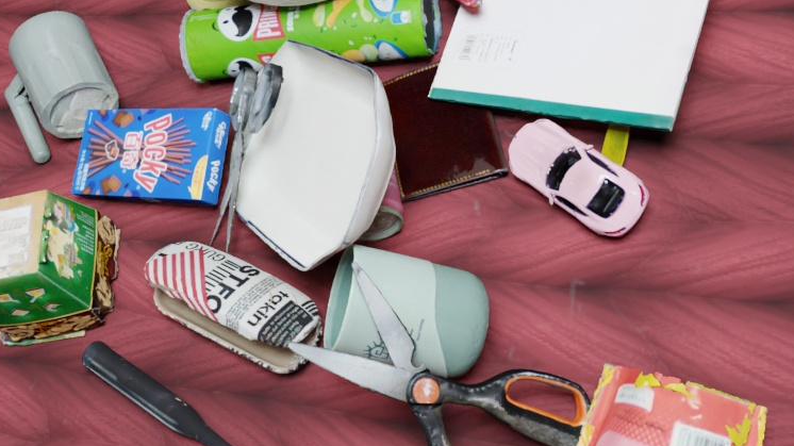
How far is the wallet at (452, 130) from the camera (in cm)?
84.6
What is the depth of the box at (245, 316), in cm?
81.8
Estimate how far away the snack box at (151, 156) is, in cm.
90.4
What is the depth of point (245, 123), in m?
0.855
